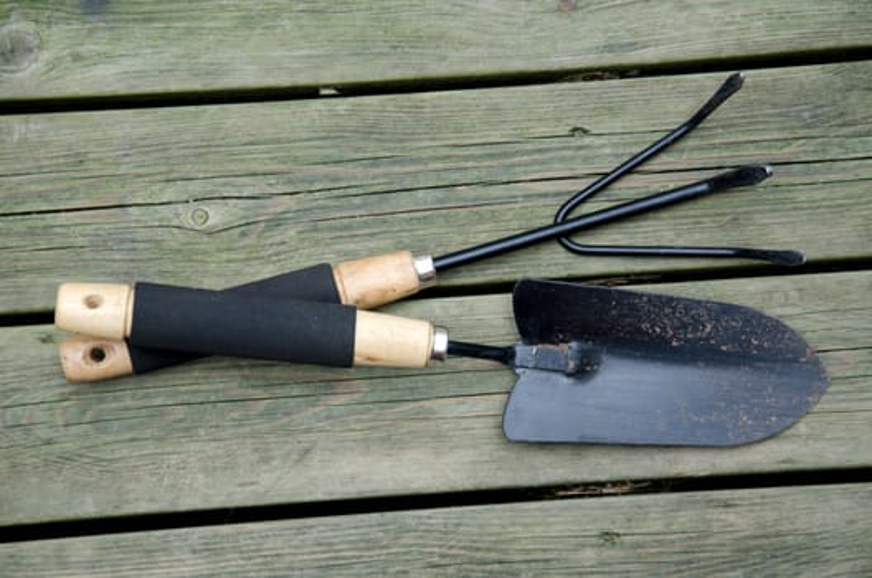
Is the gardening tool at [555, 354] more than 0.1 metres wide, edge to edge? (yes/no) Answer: no
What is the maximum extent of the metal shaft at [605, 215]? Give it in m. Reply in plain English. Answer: Maybe 0.140 metres.
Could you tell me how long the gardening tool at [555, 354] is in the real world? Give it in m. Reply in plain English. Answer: 0.301 metres end to end.
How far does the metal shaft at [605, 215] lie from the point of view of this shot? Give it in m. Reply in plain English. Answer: Somewhere near 0.572 metres.
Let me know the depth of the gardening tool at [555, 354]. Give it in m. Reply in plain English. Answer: Its depth is about 0.554 metres.
